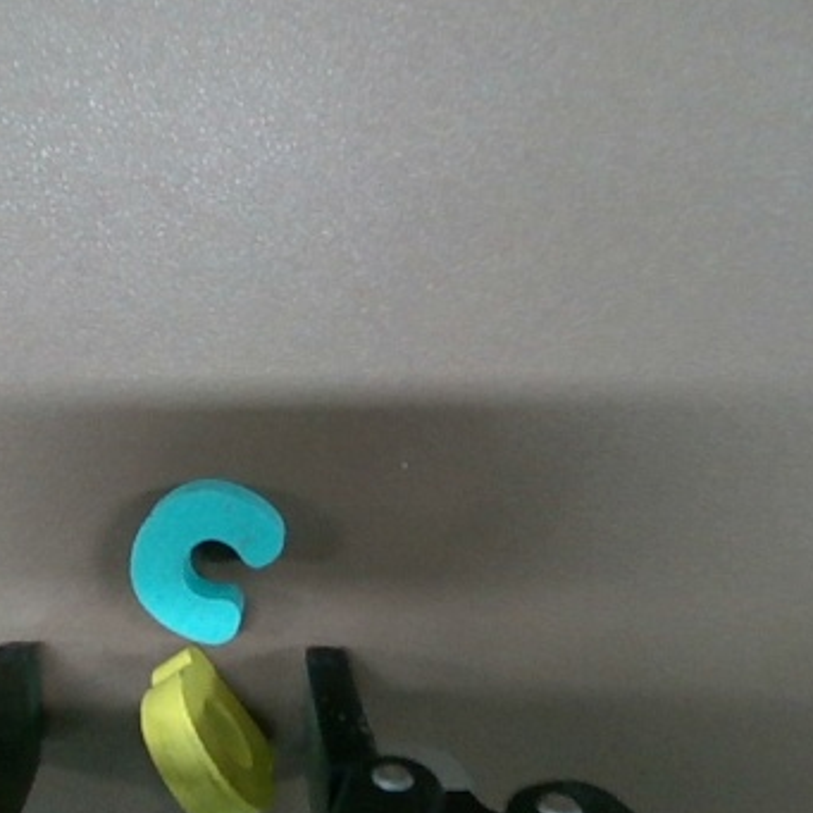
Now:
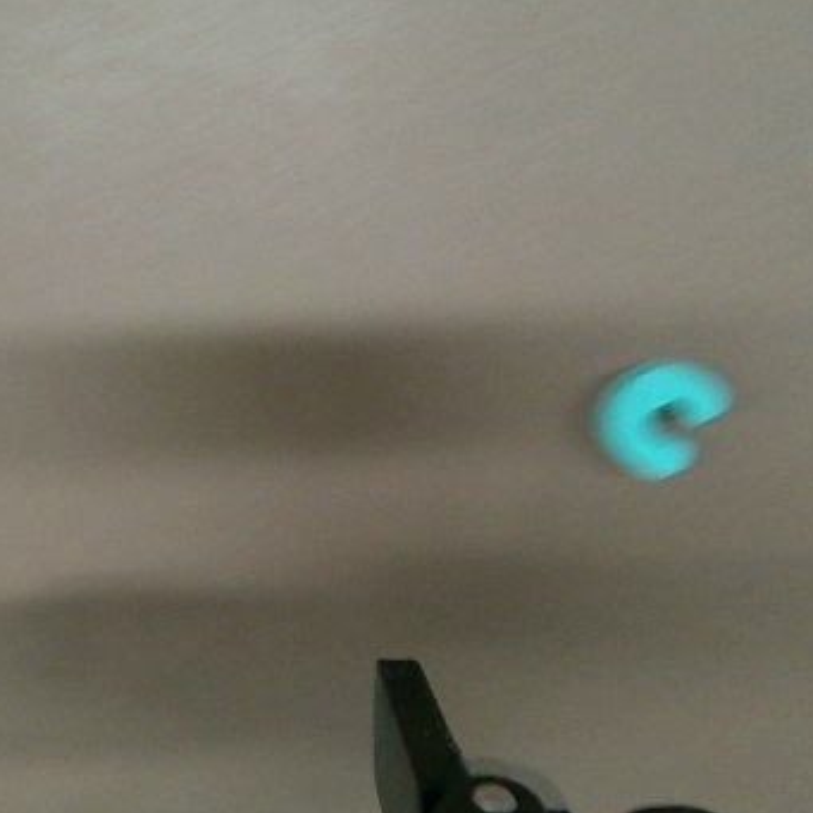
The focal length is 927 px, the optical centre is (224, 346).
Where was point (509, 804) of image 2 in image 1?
on the gripper
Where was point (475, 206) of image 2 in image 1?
out of view
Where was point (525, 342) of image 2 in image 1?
[37, 388]
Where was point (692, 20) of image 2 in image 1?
out of view
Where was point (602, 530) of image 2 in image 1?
[140, 661]
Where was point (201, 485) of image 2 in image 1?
out of view
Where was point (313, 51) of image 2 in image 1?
out of view
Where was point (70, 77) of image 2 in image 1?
out of view
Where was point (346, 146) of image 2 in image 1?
out of view
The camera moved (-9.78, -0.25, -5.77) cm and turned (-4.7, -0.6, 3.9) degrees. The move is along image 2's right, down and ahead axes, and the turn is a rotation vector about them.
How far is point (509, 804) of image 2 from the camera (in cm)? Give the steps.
Same point in image 1: it moves with the camera, so can't triangulate
Depth ≈ 10.8 cm
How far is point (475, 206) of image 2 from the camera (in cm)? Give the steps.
Same point in image 1: out of view, so can't triangulate
Depth ≈ 20.7 cm
